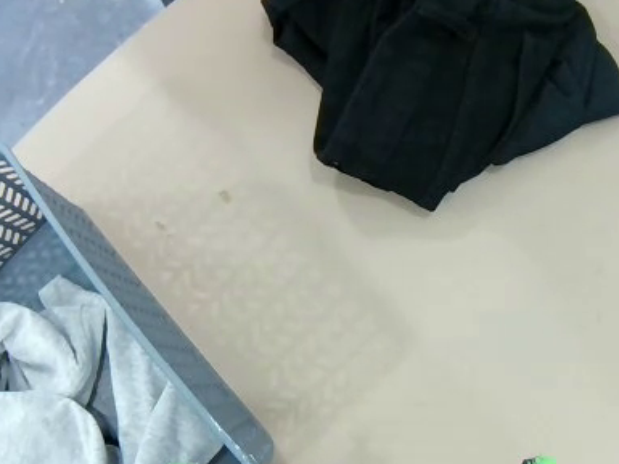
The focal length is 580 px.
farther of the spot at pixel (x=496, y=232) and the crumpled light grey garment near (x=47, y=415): spot at pixel (x=496, y=232)
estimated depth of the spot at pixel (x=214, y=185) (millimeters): 477
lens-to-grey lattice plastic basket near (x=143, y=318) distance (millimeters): 366
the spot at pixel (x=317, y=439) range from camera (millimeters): 425
